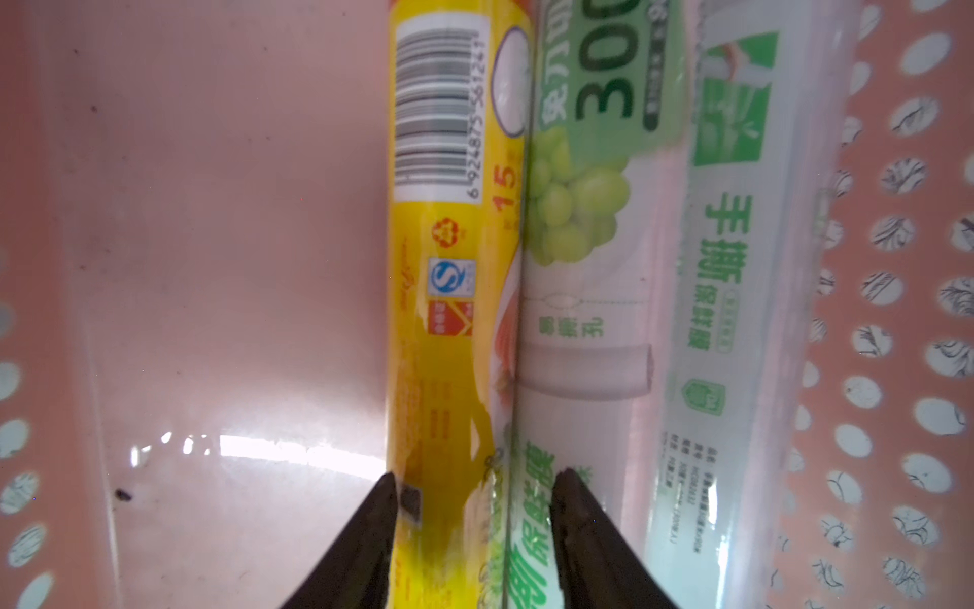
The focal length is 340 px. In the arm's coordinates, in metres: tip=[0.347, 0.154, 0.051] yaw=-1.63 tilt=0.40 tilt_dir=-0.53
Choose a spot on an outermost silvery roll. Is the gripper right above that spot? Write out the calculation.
Outermost silvery roll: at (776, 62)
Going straight down, the gripper lands at: (480, 494)
Error right in the picture ≈ 0.079 m
Error up in the picture ≈ 0.109 m
Picture right, in the arm's axes = (cos(yaw), sin(yaw)) = (cos(-1.63), sin(-1.63)) = (-0.059, -0.998)
Picture up, in the arm's axes = (-sin(yaw), cos(yaw)) = (0.998, -0.059)
Move = error right × picture right + error up × picture up = 0.079 × (-0.059, -0.998) + 0.109 × (0.998, -0.059) = (0.104, -0.085) m
Target = tip + move = (0.347, 0.154) + (0.104, -0.085) = (0.451, 0.069) m
Distance to move = √(0.104² + (-0.085)²) = 0.134 m
Lined up (within 0.02 m)? 0.134 ≥ 0.02, so no
